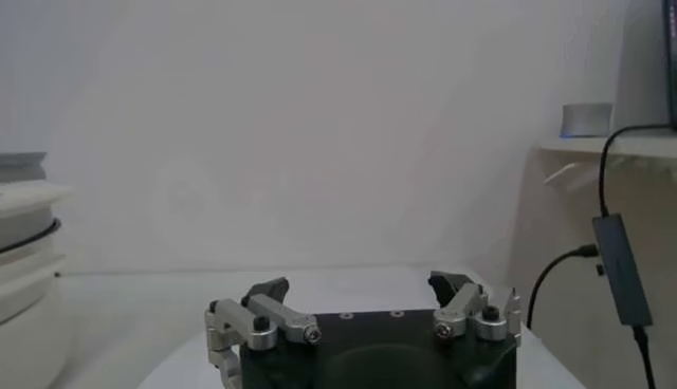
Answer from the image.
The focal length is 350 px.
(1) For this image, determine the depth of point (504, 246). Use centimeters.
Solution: 63.7 centimeters
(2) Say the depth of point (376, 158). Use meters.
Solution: 0.592 meters
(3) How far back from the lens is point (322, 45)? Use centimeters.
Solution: 54.9 centimeters
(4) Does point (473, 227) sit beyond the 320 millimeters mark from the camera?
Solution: yes
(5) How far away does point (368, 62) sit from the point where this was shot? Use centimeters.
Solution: 55.8 centimeters
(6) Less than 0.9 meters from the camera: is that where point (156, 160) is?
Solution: yes
